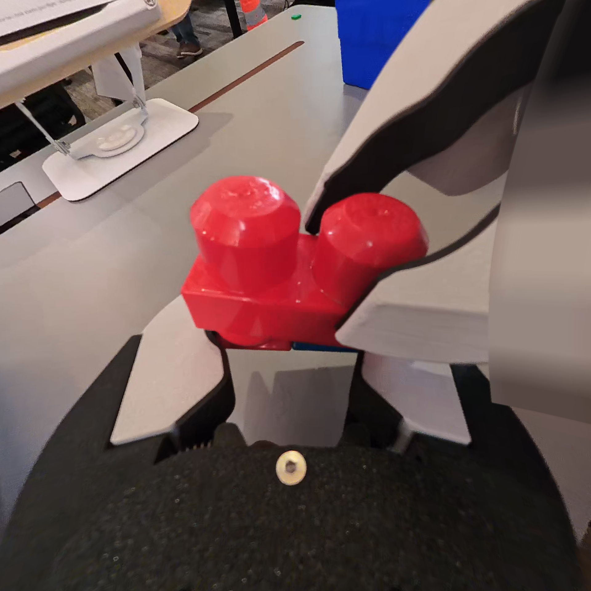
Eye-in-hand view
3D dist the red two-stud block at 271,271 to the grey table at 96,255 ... 12.4 inches
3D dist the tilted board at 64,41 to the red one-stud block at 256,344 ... 14.1 inches
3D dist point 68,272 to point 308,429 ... 12.0 inches
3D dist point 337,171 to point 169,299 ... 8.6 inches
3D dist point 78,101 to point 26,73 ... 133.7 inches
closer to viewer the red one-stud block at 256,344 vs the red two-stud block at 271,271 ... the red two-stud block
